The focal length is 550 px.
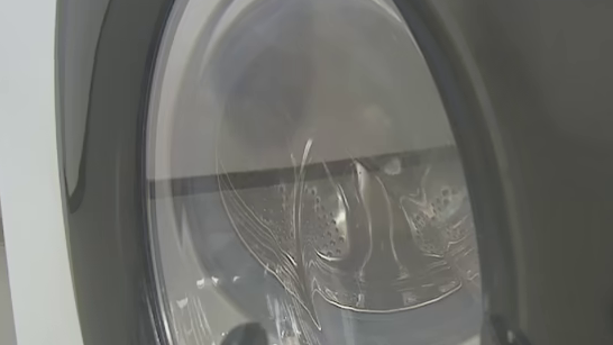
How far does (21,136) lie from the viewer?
0.46 metres

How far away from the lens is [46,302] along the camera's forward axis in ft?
1.60

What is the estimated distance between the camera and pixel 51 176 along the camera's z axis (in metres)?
0.46

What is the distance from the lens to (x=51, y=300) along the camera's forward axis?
48.7 centimetres

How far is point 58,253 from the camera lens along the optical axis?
1.552 ft

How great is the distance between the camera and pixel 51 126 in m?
0.45

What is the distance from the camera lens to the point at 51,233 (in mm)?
470
